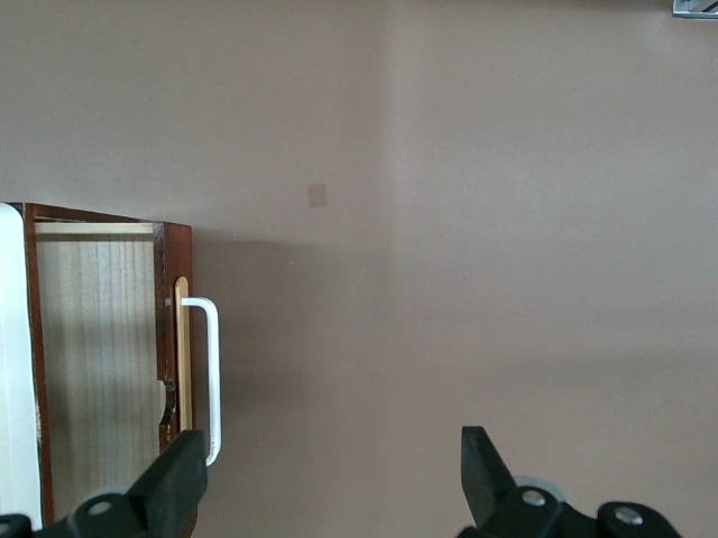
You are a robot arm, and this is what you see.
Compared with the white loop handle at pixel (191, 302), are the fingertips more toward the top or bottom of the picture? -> bottom
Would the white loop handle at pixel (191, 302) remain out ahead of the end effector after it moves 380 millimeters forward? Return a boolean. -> false
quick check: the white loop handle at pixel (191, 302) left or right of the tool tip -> left
